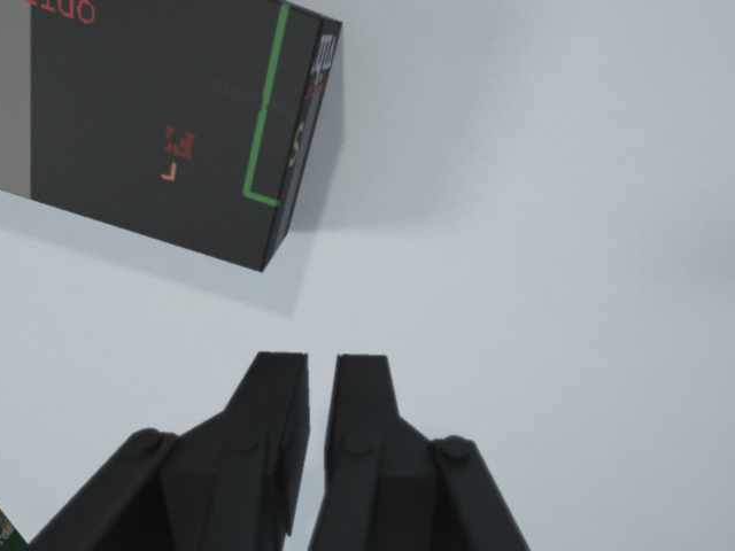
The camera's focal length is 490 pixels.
**Which is closer to where the photo was taken from, point (345, 149) or the box at pixel (124, 109)? Use a full sentence.**
Of the box at pixel (124, 109) and point (345, 149), the one nearer the lens is the box at pixel (124, 109).

**Where along the depth axis is point (557, 92), counting from the camera? Tell me briefly.**
The camera is separated from point (557, 92) by 14.0 centimeters.

**please estimate depth for point (268, 348)
Tell me briefly.**
Along the camera's viewing axis, point (268, 348) is 18.9 centimeters out.

**Camera-to-point (496, 420) range? Tell me briefly.**
The camera is separated from point (496, 420) by 19.6 centimeters.

**Point (647, 274) or point (306, 510): which one is nearer the camera? Use a full sentence.**
Of point (306, 510) and point (647, 274), the one nearer the lens is point (647, 274).

**Would point (371, 30) be more than 32 centimeters from the camera in this shot? Answer yes or no.**
No.

